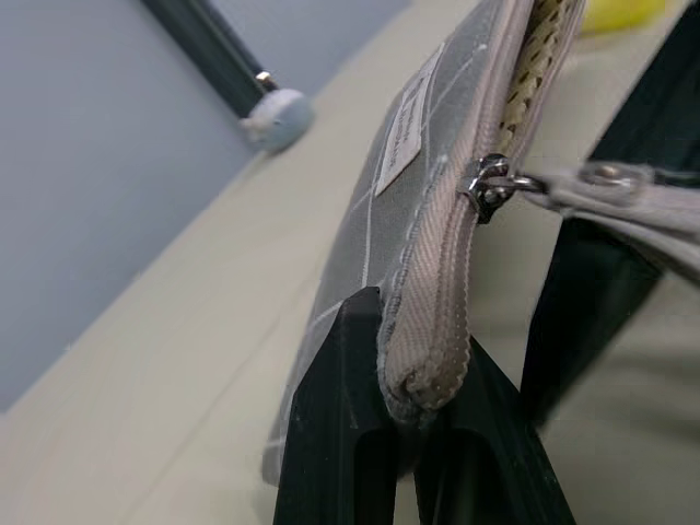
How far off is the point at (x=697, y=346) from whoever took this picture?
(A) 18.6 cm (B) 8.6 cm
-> (B) 8.6 cm
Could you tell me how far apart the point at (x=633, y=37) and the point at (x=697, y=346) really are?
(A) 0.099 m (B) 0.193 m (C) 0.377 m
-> (B) 0.193 m
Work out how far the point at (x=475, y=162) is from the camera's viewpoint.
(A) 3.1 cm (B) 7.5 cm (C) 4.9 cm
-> (B) 7.5 cm
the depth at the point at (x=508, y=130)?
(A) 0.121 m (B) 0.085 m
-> (B) 0.085 m
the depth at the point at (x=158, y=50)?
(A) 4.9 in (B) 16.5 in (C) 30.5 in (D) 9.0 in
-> (C) 30.5 in
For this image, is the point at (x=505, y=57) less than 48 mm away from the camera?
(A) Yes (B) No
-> (B) No
